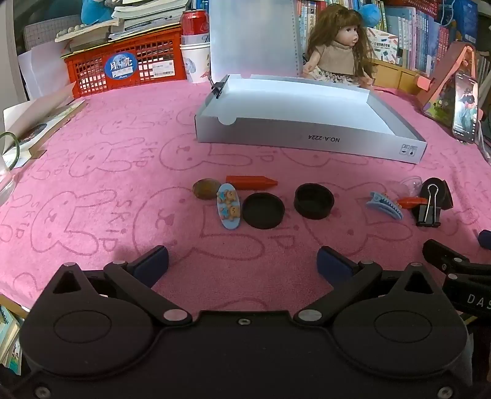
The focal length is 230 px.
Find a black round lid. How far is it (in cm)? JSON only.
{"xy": [263, 211], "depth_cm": 18.2}
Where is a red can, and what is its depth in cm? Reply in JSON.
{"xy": [195, 21], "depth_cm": 38.6}
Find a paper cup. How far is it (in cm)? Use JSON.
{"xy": [195, 54], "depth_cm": 44.5}
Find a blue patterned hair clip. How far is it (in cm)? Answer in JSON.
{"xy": [379, 201], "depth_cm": 18.2}
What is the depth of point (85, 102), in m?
0.420
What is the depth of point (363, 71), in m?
0.453
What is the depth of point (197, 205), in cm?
19.2
